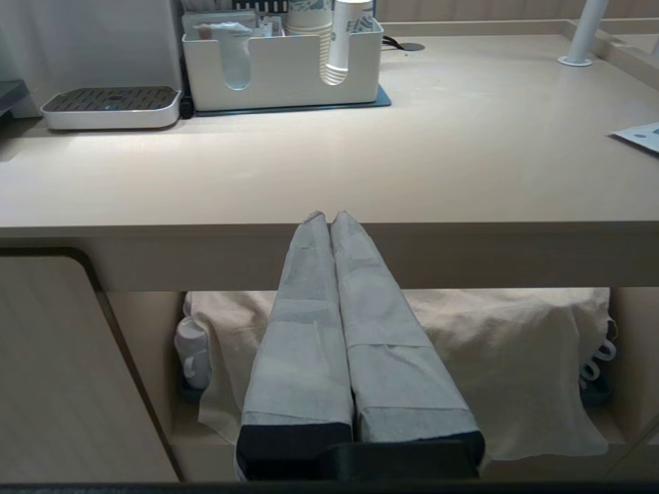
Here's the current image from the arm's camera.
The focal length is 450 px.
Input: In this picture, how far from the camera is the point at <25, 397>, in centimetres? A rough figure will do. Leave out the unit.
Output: 63
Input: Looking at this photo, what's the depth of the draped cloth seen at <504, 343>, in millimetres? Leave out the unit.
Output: 767
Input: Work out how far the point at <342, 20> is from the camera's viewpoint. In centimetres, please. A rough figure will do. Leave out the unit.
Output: 62
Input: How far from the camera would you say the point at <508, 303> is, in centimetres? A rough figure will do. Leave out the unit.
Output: 78
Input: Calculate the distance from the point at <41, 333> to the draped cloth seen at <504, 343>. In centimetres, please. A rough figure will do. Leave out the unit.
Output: 69
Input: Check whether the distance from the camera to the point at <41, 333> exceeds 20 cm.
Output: yes
